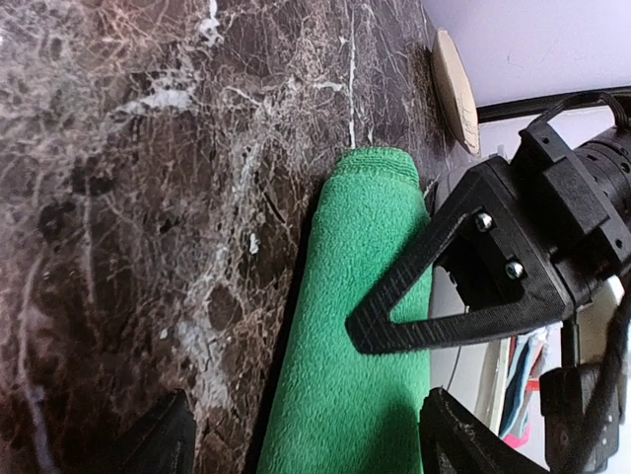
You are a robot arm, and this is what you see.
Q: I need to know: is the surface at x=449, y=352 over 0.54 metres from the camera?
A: No.
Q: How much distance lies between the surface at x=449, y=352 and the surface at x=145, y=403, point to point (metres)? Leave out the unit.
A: 0.240
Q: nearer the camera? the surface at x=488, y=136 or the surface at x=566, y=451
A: surface at x=566, y=451
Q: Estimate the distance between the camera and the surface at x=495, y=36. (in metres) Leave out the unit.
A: 0.496
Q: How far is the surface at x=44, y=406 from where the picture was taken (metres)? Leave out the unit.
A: 0.066
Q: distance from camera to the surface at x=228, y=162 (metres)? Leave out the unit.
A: 0.126
